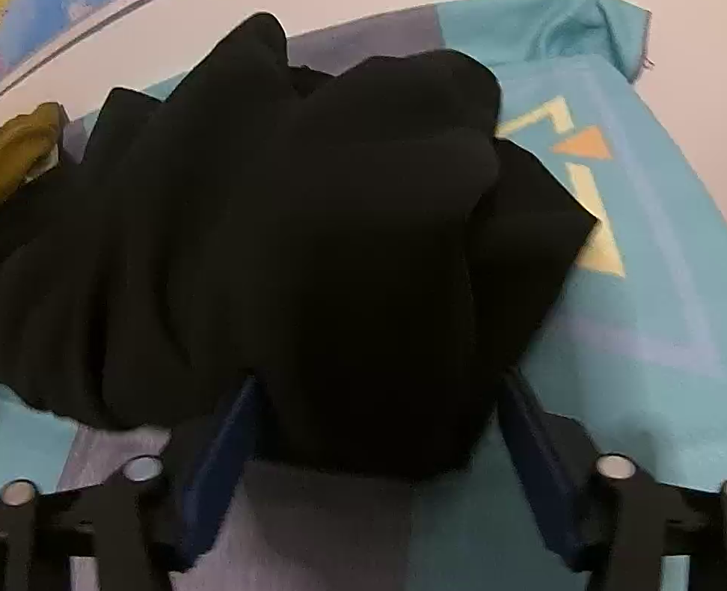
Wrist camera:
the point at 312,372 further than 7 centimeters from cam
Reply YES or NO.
YES
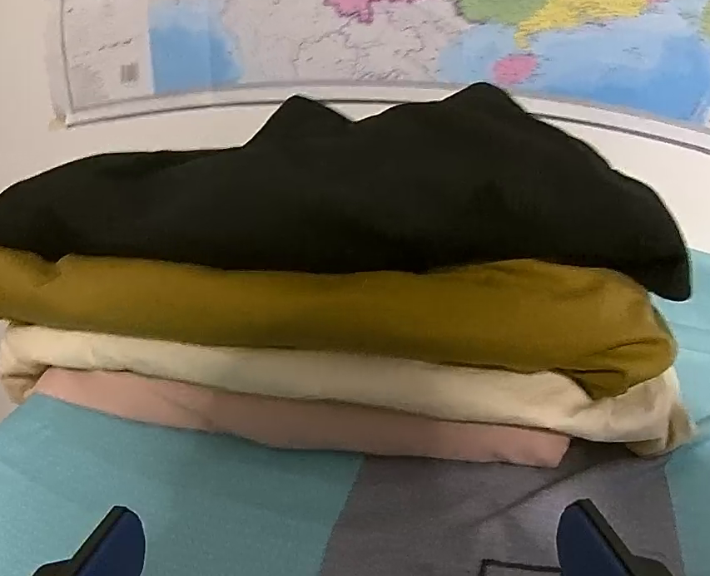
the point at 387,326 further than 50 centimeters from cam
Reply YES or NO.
NO
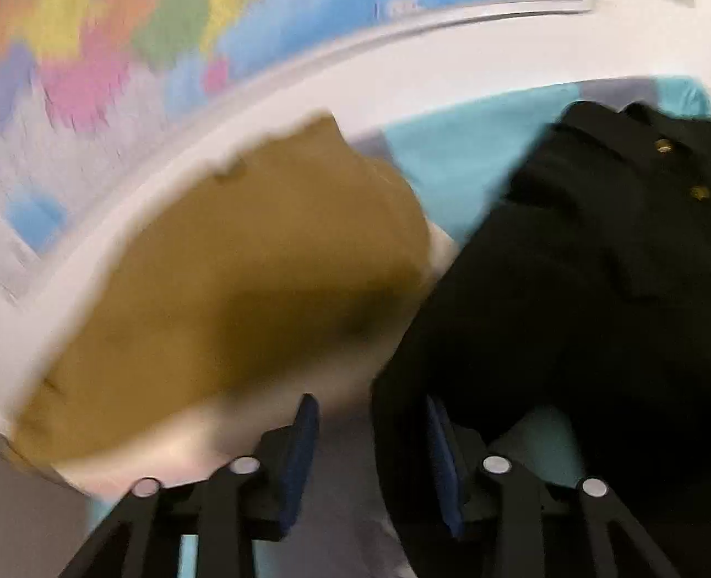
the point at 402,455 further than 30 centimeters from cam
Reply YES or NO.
NO
